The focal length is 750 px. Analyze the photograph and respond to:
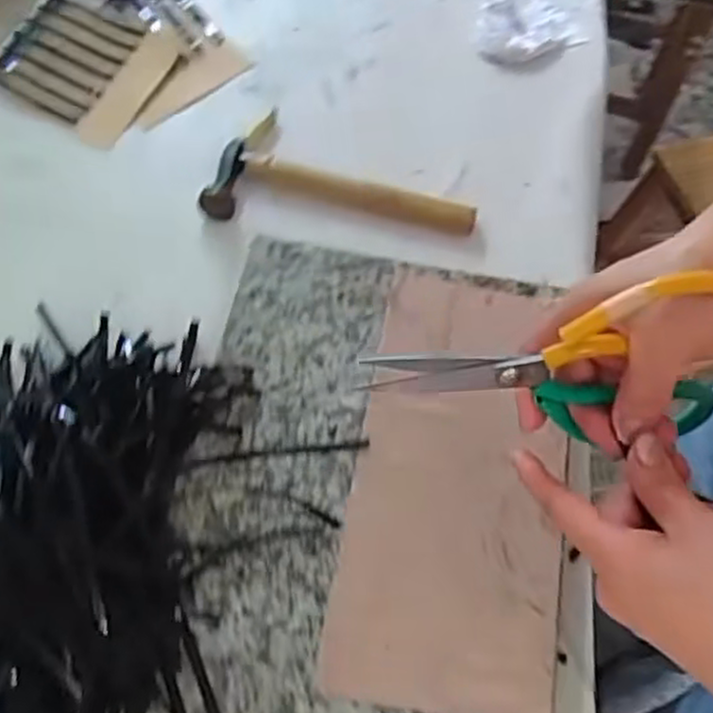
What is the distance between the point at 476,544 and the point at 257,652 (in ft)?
0.555

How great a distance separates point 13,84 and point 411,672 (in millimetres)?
669

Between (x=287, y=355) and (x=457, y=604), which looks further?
(x=287, y=355)

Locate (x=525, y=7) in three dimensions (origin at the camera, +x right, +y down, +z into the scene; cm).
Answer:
(18.9, -39.2, 84.6)

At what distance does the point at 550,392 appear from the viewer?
15.92 inches

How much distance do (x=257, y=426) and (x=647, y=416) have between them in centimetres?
28.9

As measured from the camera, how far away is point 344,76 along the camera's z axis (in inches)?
30.48

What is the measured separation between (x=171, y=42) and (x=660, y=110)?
4.024ft

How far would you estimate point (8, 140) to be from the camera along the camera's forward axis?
685mm

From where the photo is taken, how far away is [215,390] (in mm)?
572

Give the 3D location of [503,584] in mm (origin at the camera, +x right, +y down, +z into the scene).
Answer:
(101, 157, 529)

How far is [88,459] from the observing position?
1.652 ft

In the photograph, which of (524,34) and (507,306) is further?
(524,34)

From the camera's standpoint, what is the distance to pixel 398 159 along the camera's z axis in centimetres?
73.2

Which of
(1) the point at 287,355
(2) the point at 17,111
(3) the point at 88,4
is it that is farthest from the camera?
(3) the point at 88,4

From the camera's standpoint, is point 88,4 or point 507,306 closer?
point 507,306

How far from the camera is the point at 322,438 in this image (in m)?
0.566

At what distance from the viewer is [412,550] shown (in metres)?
0.542

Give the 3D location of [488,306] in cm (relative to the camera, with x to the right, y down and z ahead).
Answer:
(10.9, -4.2, 62.9)

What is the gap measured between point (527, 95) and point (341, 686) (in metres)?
0.597

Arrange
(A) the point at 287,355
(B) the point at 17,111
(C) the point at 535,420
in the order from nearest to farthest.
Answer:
(C) the point at 535,420 < (A) the point at 287,355 < (B) the point at 17,111

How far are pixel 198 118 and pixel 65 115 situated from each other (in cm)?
13.4

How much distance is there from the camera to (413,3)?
830mm
